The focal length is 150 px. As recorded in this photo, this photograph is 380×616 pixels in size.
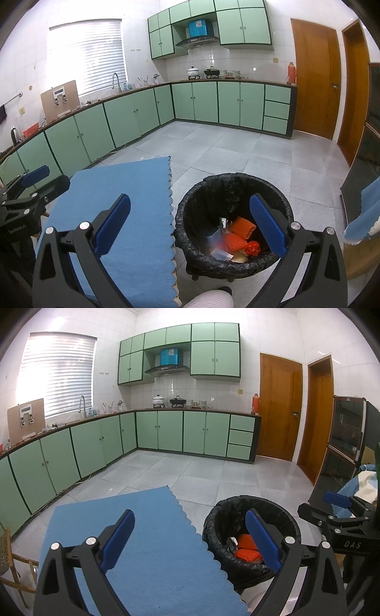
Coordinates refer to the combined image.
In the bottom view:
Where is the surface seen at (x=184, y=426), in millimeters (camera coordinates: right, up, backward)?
(-82, 667, -2190)

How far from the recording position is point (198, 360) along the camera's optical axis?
175.5 cm

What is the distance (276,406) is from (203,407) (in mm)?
1330

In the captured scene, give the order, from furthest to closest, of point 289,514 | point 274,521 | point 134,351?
point 134,351 → point 274,521 → point 289,514

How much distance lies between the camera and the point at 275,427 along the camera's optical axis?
2.221 m

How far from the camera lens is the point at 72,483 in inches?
52.65

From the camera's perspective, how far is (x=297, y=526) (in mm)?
375

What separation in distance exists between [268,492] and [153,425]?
2.012 meters

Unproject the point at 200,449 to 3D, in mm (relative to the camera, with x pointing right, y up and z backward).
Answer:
(161, 314, -2278)

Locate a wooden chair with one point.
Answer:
(9, 550)

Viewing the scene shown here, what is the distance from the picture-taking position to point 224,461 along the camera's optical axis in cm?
221.4

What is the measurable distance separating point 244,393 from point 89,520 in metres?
2.649

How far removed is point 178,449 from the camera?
7.831ft

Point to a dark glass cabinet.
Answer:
(344, 449)

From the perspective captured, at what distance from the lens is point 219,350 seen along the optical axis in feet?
5.261

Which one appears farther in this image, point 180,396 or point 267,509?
point 180,396

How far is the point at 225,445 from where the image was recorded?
213.1cm

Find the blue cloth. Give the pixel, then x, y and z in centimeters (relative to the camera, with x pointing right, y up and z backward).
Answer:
(147, 535), at (-12.8, -20.0, -39.3)

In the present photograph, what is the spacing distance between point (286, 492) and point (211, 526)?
1.498 metres

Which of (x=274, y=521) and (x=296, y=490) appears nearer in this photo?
(x=274, y=521)
